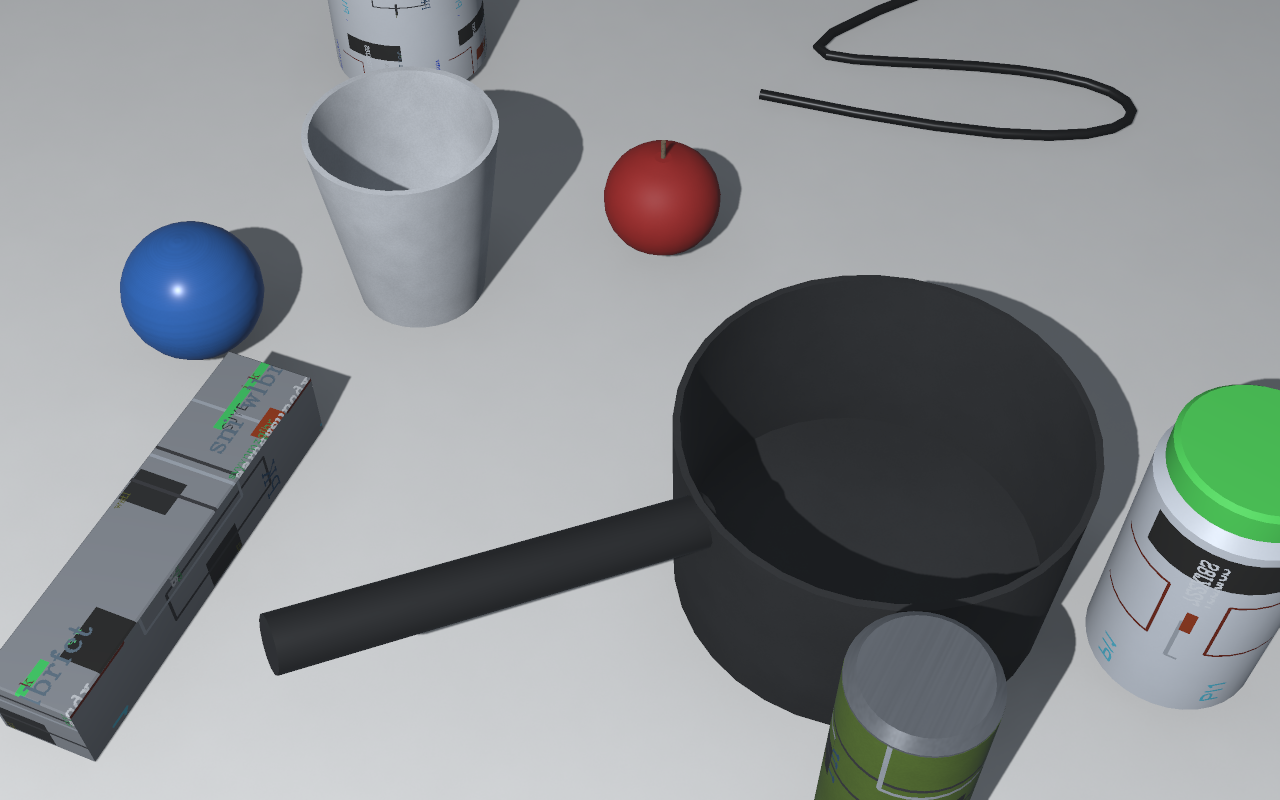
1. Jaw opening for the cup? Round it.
3 inches
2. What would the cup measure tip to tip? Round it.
5 inches
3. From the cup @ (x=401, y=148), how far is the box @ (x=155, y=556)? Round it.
10 inches
